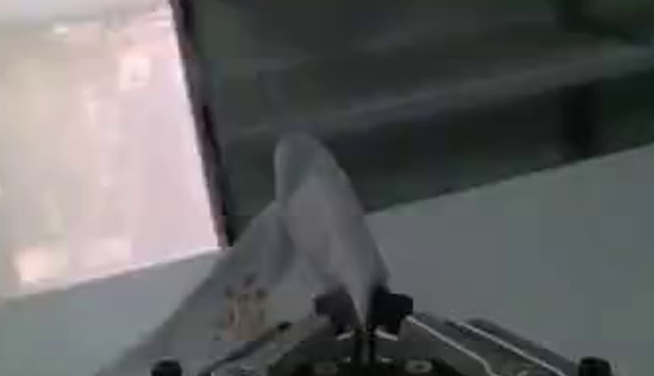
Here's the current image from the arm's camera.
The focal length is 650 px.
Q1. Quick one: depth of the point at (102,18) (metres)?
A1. roughly 1.53 metres

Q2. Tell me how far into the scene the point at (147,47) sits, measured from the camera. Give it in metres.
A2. roughly 1.57 metres

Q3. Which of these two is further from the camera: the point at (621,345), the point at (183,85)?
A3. the point at (183,85)

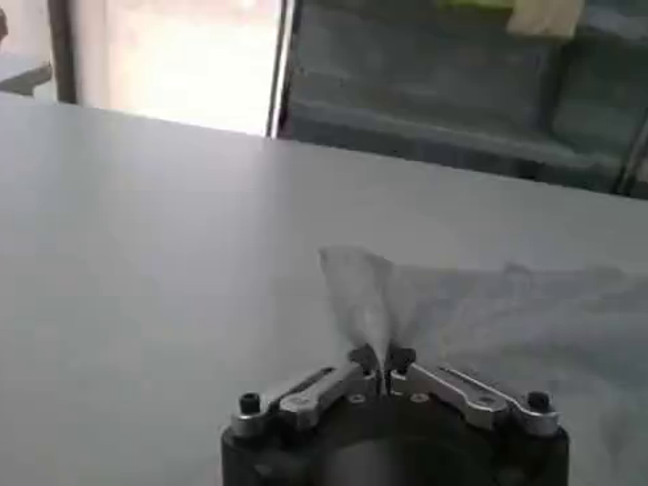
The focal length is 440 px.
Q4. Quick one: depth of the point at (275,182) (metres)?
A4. roughly 0.44 metres

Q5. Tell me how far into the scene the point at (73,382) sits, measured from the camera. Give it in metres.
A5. roughly 0.20 metres

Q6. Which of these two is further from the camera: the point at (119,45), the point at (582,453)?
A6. the point at (119,45)

